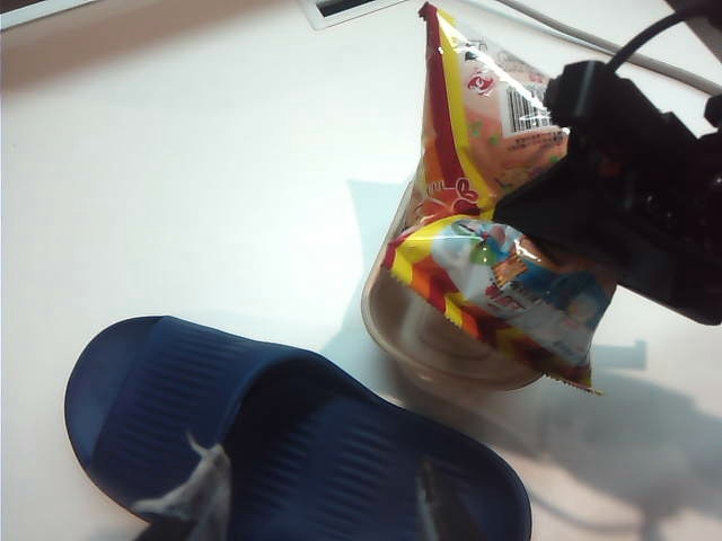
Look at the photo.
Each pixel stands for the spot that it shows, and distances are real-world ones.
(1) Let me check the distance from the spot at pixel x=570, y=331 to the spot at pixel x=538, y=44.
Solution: About 34.1 centimetres.
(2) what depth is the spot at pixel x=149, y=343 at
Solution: About 29.8 centimetres.
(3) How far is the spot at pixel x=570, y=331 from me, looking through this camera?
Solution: About 21.9 centimetres.
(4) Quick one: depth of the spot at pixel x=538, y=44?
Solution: About 46.3 centimetres.
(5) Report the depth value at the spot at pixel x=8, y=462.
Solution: About 32.0 centimetres.
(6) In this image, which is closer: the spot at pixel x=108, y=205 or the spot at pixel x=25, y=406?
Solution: The spot at pixel x=25, y=406.
